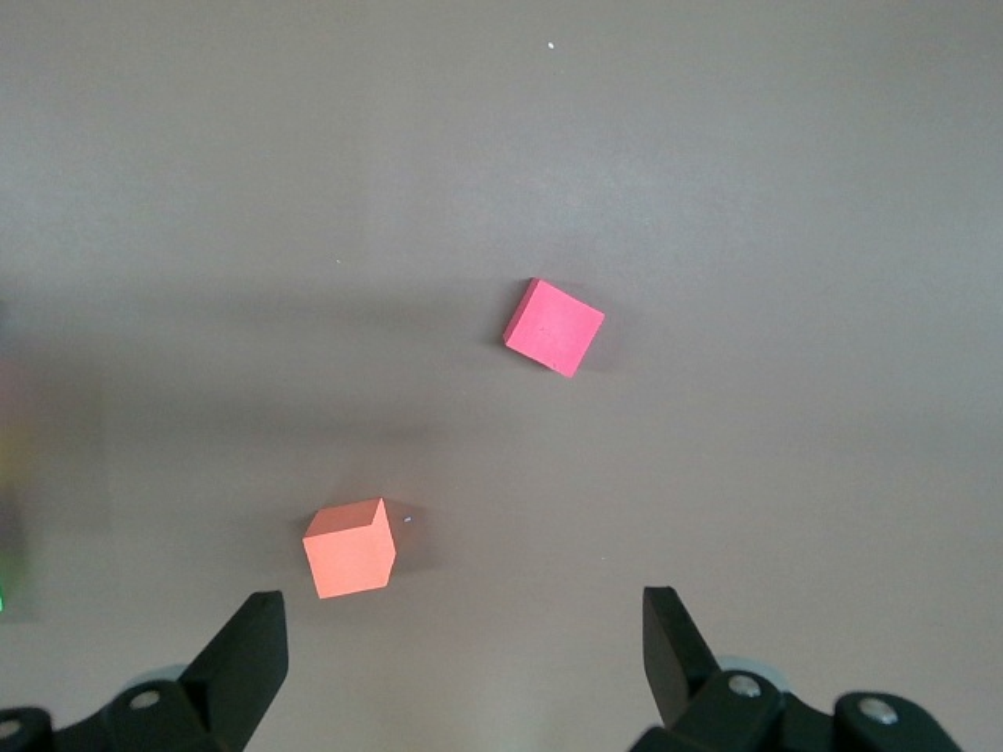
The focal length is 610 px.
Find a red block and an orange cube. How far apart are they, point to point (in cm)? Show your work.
Red block: pixel (552, 328), depth ~ 49.3 cm
Orange cube: pixel (348, 549), depth ~ 52.1 cm
Gap in the image plane ~ 25.5 cm
Depth gap = 52.1 - 49.3 = 2.8 cm
Distance = sqrt(gap in the image plane**2 + depth gap**2) = sqrt(25.5**2 + 2.8**2) = 25.7 cm
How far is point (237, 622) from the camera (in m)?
0.129
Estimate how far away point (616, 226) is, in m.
0.535
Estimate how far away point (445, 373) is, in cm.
55.5
